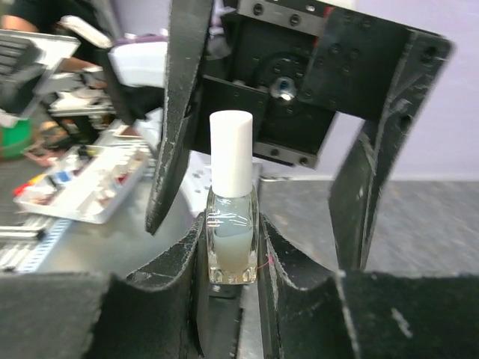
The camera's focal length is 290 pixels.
To fit around the cap near (x=230, y=126), the fingers should spread 1.5 centimetres.
End to end, the cap near (x=230, y=126) spans about 3.2 centimetres.
The estimated distance from the cap near (x=230, y=126) to the bottle near (x=232, y=217) is 3.5 centimetres.
The image puts the bottle near (x=232, y=217) at a depth of 11.2 centimetres.
